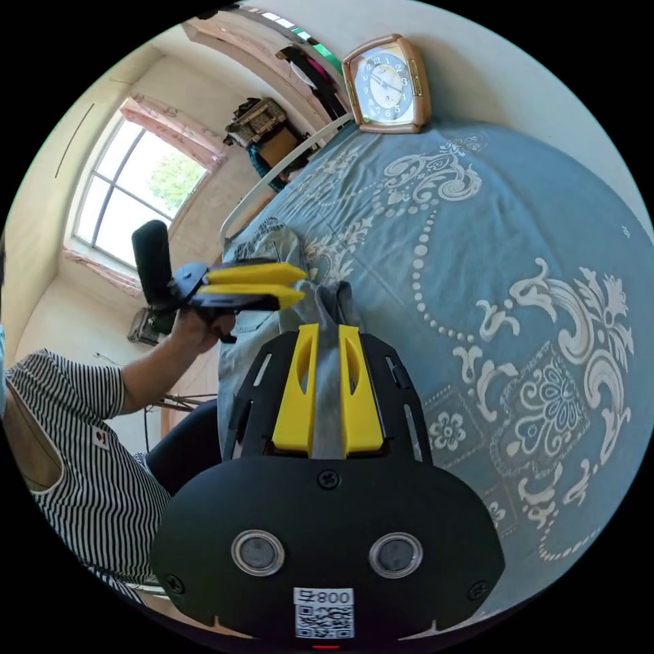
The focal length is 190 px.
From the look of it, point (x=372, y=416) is three inches from the camera.
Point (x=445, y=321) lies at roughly eight inches from the camera.
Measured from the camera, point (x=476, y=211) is eight inches away.
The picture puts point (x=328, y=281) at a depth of fourteen inches.
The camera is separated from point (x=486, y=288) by seven inches.
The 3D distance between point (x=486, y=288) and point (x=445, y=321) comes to three inches.
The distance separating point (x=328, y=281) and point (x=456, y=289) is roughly nine inches.
